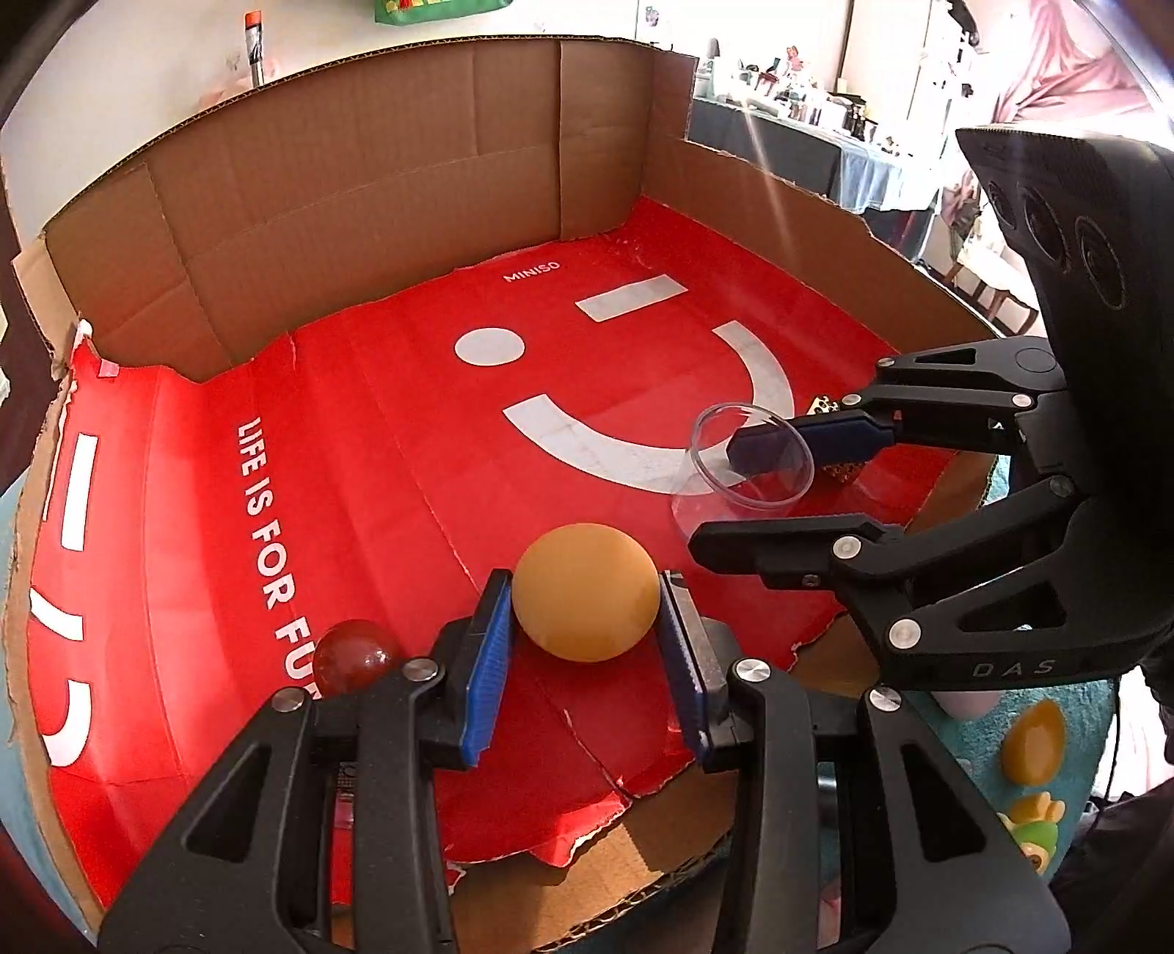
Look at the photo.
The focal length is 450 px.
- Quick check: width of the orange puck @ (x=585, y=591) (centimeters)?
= 3.7
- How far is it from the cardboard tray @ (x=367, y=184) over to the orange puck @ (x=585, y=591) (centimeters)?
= 21.0
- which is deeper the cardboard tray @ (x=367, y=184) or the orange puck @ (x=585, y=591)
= cardboard tray
